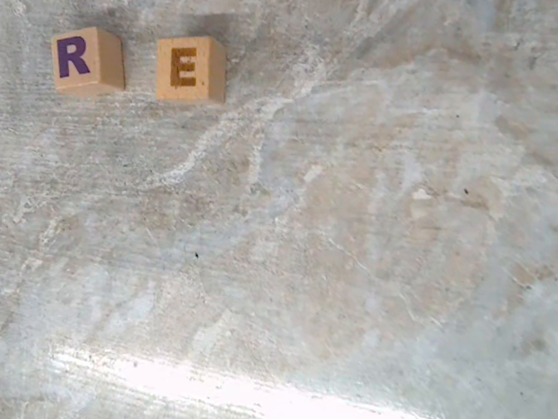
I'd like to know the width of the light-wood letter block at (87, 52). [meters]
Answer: About 0.038 m
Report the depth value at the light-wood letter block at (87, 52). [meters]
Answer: About 0.303 m
